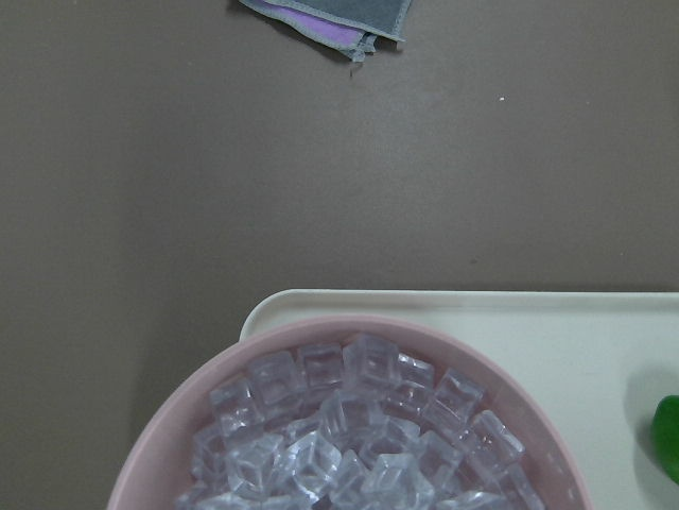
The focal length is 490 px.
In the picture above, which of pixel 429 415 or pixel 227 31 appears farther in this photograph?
pixel 227 31

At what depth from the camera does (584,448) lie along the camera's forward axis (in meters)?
0.298

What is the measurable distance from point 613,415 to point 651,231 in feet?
0.420

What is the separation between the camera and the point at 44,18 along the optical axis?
0.361 metres

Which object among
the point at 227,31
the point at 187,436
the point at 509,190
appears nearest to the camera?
the point at 187,436

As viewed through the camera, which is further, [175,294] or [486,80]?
[486,80]

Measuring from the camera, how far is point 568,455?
8.04 inches

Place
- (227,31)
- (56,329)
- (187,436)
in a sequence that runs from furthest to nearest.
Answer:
(227,31), (56,329), (187,436)

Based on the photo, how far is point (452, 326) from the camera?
314 mm

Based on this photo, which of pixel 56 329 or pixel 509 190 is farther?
pixel 509 190

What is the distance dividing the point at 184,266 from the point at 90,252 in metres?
0.062

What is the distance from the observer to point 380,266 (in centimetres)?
32.5

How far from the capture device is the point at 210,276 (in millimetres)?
320

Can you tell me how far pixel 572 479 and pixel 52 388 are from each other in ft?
0.955

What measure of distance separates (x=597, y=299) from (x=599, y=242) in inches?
1.59

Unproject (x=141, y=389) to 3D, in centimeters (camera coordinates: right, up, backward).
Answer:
(-12.3, -8.4, -30.3)

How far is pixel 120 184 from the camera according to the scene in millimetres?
333

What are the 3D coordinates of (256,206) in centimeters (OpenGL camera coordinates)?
(-5.7, 3.2, -33.2)

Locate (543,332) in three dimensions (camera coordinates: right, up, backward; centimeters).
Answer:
(13.0, -5.0, -31.5)

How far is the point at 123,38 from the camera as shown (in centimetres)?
35.9

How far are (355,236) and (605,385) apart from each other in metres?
0.183

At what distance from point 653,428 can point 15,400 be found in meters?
0.382

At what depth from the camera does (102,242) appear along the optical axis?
32.3 centimetres
